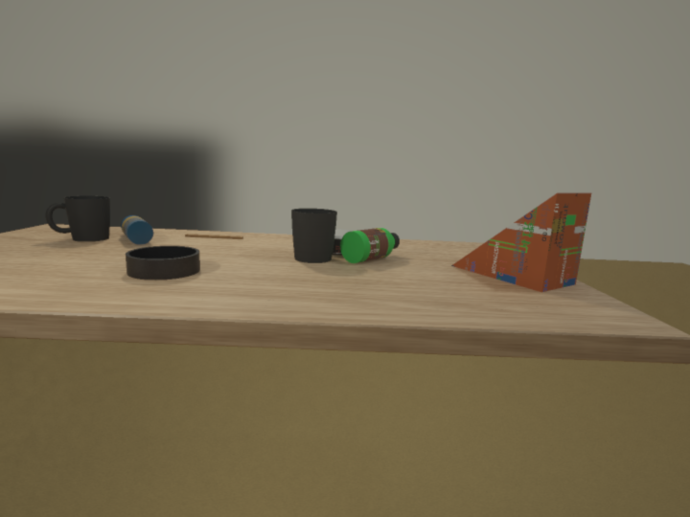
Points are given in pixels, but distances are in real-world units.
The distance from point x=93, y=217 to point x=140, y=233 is 9.0 cm.
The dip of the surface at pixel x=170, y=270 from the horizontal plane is 90 deg.
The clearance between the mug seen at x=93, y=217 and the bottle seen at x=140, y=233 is 1.8 cm.
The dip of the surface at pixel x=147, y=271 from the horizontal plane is 90 deg.
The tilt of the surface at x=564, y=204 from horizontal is 90 deg.
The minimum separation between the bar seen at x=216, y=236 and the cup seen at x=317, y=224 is 18.3 cm.
